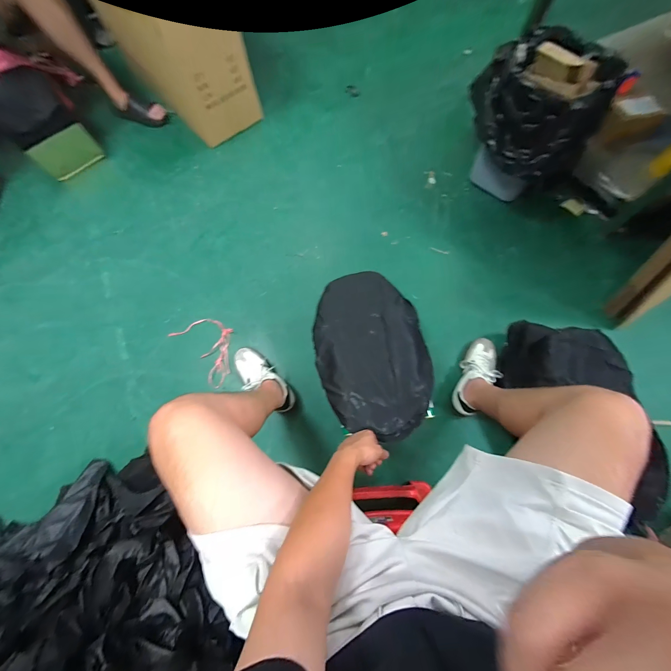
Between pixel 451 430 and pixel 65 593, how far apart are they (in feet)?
3.664

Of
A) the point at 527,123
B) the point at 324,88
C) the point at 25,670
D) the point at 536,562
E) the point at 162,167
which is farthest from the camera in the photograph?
the point at 324,88

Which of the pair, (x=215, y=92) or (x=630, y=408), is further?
(x=215, y=92)

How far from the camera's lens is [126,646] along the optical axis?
63.7 centimetres

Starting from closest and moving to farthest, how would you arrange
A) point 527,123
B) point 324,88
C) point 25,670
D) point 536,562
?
point 536,562 < point 25,670 < point 527,123 < point 324,88

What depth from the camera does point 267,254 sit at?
117.0cm

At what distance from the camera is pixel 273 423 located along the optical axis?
2.930ft

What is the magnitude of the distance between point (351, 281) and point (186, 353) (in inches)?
25.62

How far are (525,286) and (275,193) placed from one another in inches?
42.68

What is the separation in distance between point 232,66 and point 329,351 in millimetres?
1235

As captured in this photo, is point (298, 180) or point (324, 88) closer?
point (298, 180)

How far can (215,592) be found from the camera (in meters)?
0.393

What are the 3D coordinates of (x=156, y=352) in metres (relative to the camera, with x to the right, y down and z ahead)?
(-0.628, 0.060, 1.008)

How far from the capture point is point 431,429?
0.880 m

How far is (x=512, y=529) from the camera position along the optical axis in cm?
39.5

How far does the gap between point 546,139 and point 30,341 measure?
184.3 centimetres

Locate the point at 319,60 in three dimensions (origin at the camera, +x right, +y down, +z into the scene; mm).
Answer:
(-82, -1452, 1516)

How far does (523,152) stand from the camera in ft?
3.079

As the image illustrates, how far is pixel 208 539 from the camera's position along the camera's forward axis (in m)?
0.407

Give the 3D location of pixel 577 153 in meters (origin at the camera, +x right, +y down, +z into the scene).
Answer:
(0.817, -0.617, 0.969)

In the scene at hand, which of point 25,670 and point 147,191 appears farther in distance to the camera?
point 147,191

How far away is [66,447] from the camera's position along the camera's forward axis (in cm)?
93.0

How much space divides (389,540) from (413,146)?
1.458 m
